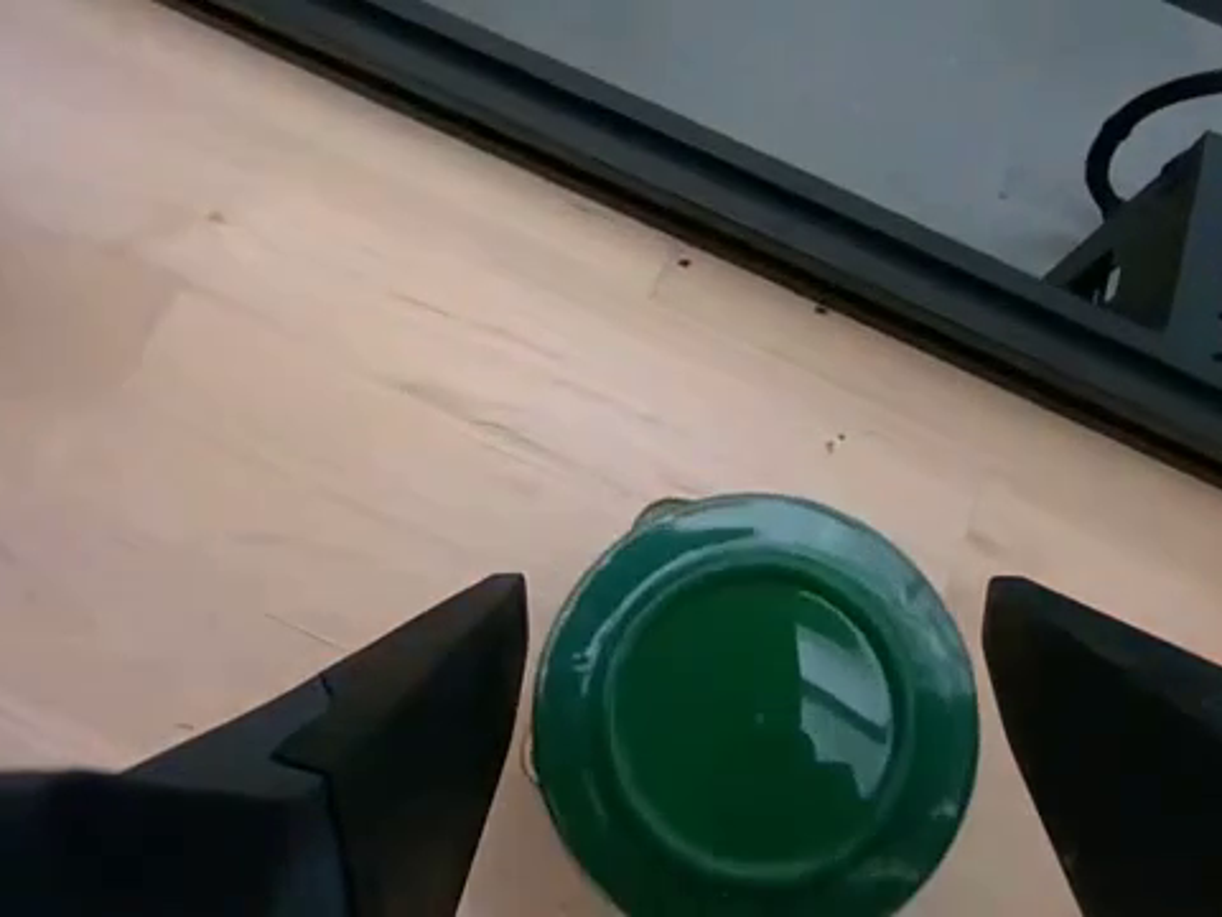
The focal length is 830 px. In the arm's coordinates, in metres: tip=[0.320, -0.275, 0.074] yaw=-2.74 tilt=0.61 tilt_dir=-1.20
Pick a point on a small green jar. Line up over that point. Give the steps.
Small green jar: at (754, 701)
Going straight down, the gripper lands at: (756, 603)
Error right in the image: about -0.003 m
Error up in the image: about -0.012 m
Image right, in the arm's axes = (cos(yaw), sin(yaw)) = (cos(-2.74), sin(-2.74)) = (-0.920, -0.391)
Image up, in the arm's axes = (-sin(yaw), cos(yaw)) = (0.391, -0.920)
Move = error right * image right + error up * image up = -0.003 * (-0.920, -0.391) + (-0.012) * (0.391, -0.920) = (-0.002, 0.012) m
Target = tip + move = (0.320, -0.275) + (-0.002, 0.012) = (0.318, -0.263) m
Distance to move = sqrt((-0.002)^2 + 0.012^2) = 0.012 m
Lined up before moving (within 0.02 m)? 0.012 < 0.02, so yes
